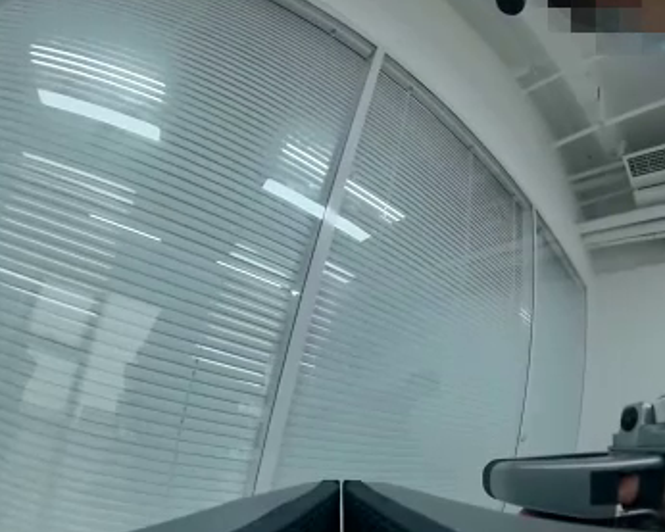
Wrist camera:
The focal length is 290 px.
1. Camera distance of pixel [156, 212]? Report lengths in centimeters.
I'd say 50.4 centimeters.
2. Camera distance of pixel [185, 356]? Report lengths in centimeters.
I'd say 46.6 centimeters.
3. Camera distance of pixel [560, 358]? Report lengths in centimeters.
I'd say 129.8 centimeters.
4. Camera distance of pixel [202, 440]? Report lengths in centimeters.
I'd say 43.4 centimeters.
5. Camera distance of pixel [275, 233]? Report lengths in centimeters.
I'd say 62.0 centimeters.
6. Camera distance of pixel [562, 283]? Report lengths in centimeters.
I'd say 148.5 centimeters.
